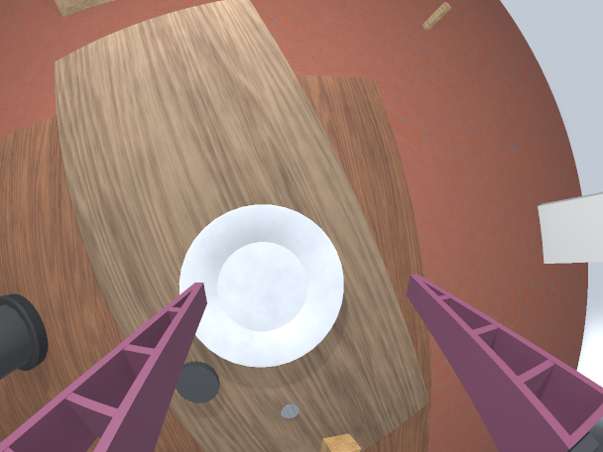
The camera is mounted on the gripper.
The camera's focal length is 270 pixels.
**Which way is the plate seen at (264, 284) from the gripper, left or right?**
My answer: left.

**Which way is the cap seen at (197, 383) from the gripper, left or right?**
My answer: left.

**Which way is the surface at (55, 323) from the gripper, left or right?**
My answer: left.

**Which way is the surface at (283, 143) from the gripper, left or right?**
My answer: left.

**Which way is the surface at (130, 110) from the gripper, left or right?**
My answer: left.

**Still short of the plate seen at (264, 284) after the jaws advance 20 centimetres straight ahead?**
No

